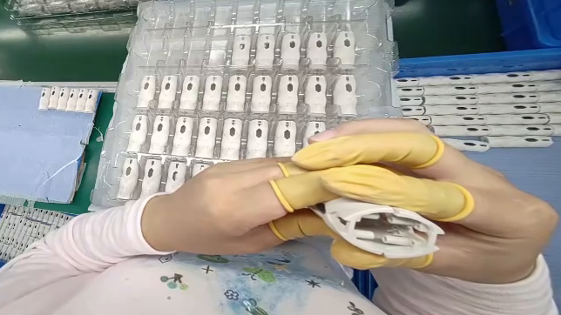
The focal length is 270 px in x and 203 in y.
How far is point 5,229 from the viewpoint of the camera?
864 mm

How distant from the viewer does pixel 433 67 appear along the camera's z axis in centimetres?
70.1

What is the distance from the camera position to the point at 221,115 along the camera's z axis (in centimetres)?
40.2

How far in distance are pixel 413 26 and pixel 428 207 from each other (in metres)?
0.88

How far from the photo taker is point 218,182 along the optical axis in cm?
15.9

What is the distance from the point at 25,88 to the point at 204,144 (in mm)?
581

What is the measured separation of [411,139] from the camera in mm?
157

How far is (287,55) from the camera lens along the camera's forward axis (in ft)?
1.45

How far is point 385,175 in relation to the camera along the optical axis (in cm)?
13.6

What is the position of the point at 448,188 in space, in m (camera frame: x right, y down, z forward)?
(0.057, 0.014, 0.148)

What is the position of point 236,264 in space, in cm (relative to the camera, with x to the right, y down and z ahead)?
(-3.7, 12.4, 26.3)

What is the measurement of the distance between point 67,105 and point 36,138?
13.9 centimetres

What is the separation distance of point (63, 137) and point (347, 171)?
632 millimetres

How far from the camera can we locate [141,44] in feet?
1.32

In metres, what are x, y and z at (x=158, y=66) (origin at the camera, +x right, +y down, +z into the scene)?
(-0.174, -0.192, 0.396)

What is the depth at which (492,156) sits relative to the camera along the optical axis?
2.345 feet
